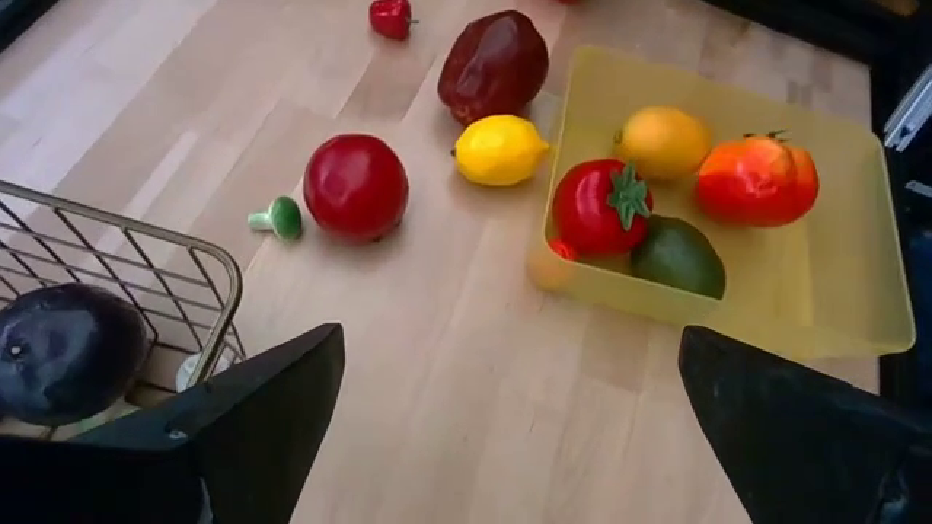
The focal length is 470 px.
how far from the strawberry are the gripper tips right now Looks like 219 mm.
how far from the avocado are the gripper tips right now Looks like 249 mm.
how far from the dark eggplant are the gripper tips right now Looks like 228 mm.
